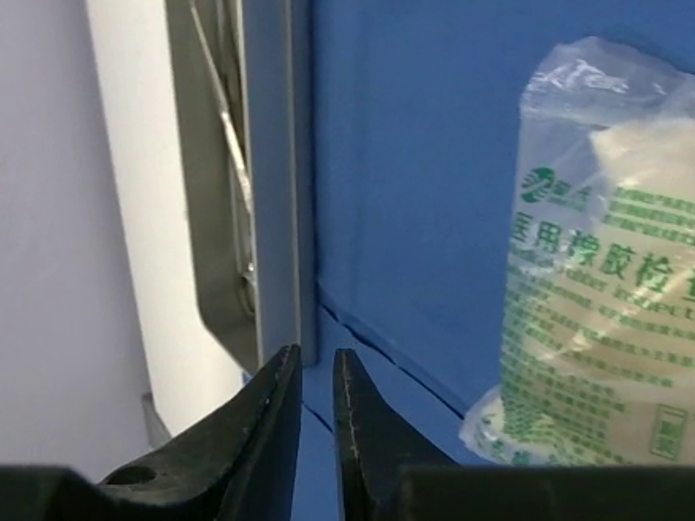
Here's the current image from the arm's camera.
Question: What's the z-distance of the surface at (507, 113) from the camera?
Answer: Around 0.169 m

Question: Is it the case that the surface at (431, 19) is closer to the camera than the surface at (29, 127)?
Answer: Yes

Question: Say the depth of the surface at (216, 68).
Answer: Around 0.316 m

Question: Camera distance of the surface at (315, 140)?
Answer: Around 0.262 m

